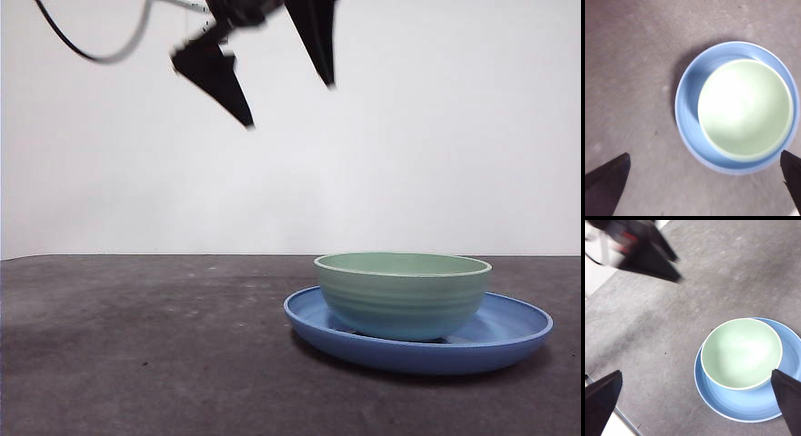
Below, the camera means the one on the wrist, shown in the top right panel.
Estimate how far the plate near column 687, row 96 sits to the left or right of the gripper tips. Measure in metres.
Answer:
0.029 metres to the left or so.
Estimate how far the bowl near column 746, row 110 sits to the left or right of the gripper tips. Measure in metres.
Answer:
0.065 metres to the right or so.
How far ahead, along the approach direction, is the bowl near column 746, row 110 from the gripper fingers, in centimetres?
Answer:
20.8 centimetres from the fingertips.
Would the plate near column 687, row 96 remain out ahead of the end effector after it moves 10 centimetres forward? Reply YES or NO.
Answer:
YES
